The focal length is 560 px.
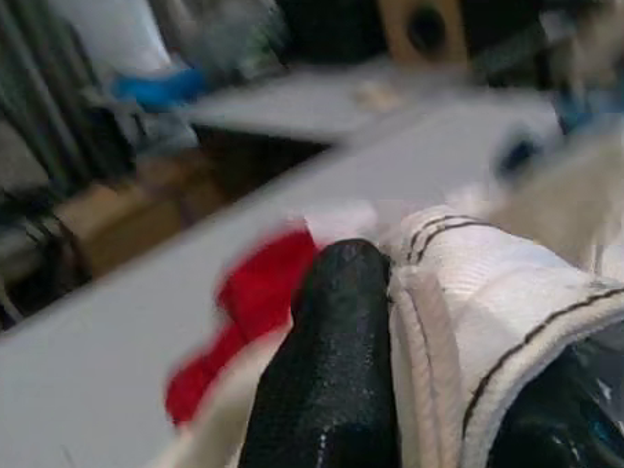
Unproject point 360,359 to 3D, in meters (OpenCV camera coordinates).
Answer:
(0.005, 0.014, 0.060)

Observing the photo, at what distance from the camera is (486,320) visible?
6.4cm

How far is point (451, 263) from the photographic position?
0.079 m

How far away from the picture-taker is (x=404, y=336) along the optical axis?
0.212 feet

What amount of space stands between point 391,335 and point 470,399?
0.012 m

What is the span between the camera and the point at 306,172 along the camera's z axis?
86.6 cm

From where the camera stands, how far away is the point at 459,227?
0.290ft

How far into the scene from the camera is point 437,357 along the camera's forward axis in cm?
6.1

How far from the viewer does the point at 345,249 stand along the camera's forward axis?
79mm

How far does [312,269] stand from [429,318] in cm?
2.1

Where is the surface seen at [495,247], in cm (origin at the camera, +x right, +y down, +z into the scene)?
(2.7, 0.2, 8.1)

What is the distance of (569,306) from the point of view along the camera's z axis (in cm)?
6.3

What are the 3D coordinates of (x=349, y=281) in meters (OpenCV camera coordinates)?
(0.005, 0.006, 0.071)

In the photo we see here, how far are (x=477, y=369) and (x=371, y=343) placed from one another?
0.039 feet

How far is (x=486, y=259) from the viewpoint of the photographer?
78 millimetres
